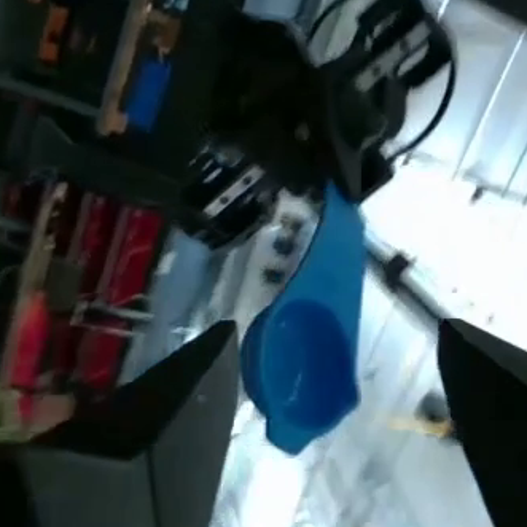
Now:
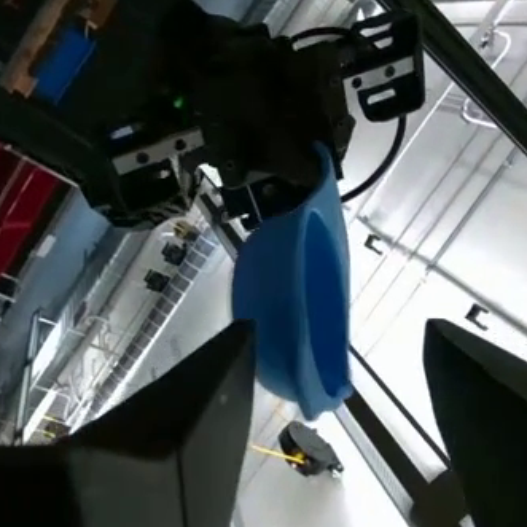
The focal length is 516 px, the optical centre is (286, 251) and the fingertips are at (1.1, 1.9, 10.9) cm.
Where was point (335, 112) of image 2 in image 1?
[357, 113]
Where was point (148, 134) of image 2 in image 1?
[224, 179]
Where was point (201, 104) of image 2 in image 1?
[250, 148]
